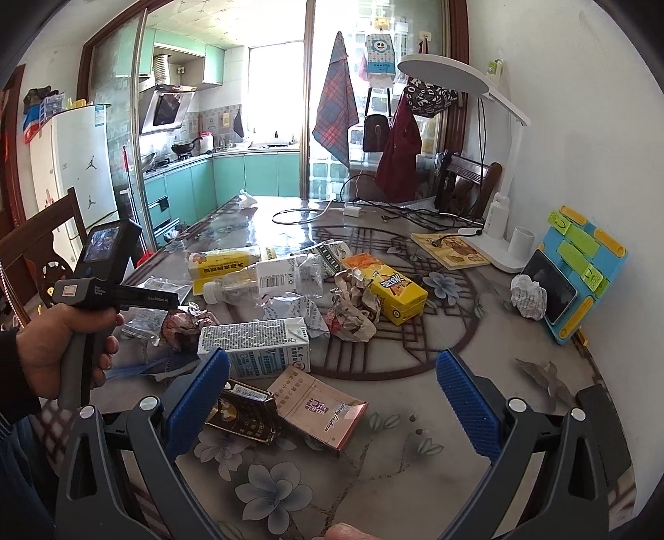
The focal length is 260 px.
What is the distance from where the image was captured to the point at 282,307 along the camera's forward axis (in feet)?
0.900

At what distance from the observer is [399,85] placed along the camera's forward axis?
0.890m

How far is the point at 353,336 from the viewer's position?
0.291m

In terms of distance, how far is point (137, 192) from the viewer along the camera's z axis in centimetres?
131.6

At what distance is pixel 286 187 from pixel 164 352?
2674mm

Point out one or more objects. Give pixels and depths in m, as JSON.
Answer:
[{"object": "pink cigarette box", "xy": [318, 409], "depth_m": 0.204}, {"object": "yellow box", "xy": [394, 293], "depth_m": 0.327}, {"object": "crushed plastic bottle", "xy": [266, 278], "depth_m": 0.321}, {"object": "milk carton", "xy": [253, 345], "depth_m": 0.226}, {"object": "brown packet", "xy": [245, 416], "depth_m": 0.197}]

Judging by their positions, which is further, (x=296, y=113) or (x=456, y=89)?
(x=296, y=113)

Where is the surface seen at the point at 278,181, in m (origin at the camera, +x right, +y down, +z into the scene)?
(-0.606, -1.094, 2.643)

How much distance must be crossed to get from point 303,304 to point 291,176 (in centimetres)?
262.5

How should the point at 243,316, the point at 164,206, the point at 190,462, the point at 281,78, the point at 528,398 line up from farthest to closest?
the point at 281,78 > the point at 164,206 > the point at 243,316 > the point at 528,398 > the point at 190,462

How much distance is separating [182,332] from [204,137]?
3183 millimetres

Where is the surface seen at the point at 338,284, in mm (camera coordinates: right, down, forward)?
(7, 5, 296)

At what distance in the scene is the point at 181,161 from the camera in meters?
2.025

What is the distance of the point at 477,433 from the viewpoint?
0.218ft

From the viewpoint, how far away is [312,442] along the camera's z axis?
0.194 m

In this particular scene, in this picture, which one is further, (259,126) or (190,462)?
(259,126)

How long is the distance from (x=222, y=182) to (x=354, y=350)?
3.006 metres

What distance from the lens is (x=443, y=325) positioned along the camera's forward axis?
1.087 feet
